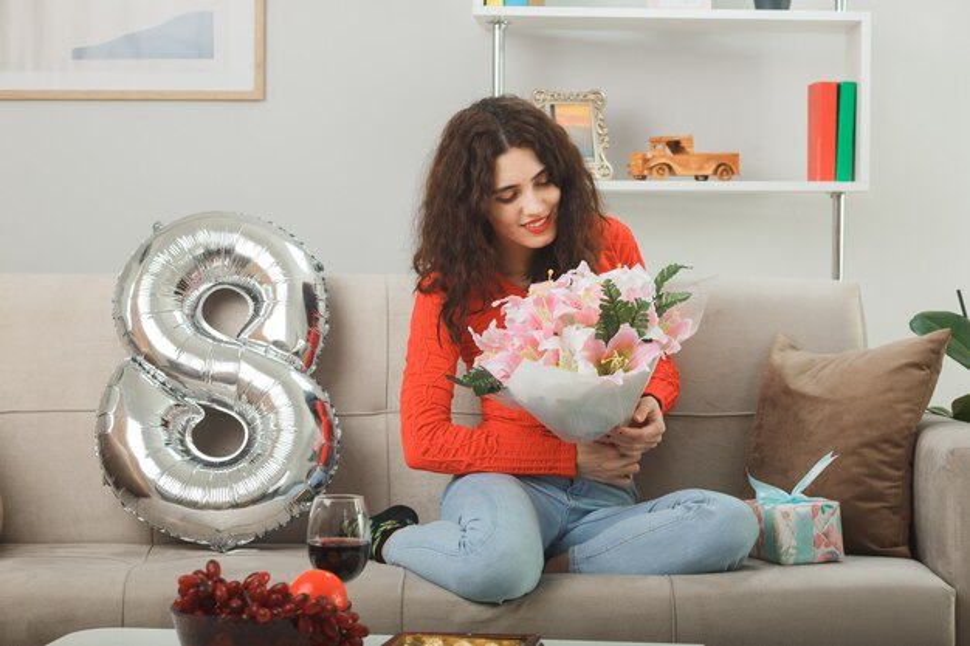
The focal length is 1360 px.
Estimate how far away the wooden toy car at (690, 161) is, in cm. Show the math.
Endpoints: (629, 157), (740, 158)
Physical size ≈ 29.0 cm
Apparent size = √((740 - 629)² + (158 - 157)²) = 111 px
Depth = focal length × physical size / apparent size = 1360 × 29.0 / 111 = 355.3 cm
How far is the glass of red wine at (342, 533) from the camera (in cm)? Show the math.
Endpoints: (344, 494), (344, 582)
Physical size ≈ 9.6 cm
Apparent size = 582 - 494 = 88 px
Depth = focal length × physical size / apparent size = 1360 × 9.6 / 88 = 148.4 cm
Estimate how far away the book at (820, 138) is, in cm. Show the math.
Endpoints: (823, 81), (822, 181)
Physical size ≈ 25.8 cm
Apparent size = √((823 - 822)² + (181 - 81)²) = 100 px
Depth = focal length × physical size / apparent size = 1360 × 25.8 / 100 = 350.9 cm
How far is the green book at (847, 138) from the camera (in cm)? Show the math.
Endpoints: (848, 81), (844, 182)
Physical size ≈ 26.2 cm
Apparent size = √((848 - 844)² + (182 - 81)²) = 101 px
Depth = focal length × physical size / apparent size = 1360 × 26.2 / 101 = 352.8 cm
